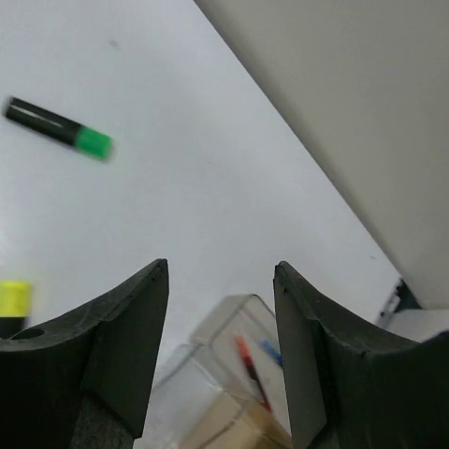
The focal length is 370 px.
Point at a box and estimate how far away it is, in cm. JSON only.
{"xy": [228, 323], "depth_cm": 43.5}
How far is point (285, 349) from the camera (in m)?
0.113
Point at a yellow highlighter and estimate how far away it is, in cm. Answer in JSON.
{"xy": [9, 303], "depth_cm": 33.0}
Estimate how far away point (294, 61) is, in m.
0.476
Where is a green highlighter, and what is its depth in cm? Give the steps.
Location: (59, 126)
Endpoints: (54, 139), (64, 117)
Span in the image = √((64 - 54)² + (139 - 117)²) = 24 px
Physical span ≈ 2.5 cm
Depth = focal length · physical span / span in the image = 370 · 2.5 / 24 = 38.5 cm
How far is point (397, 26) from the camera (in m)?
0.368
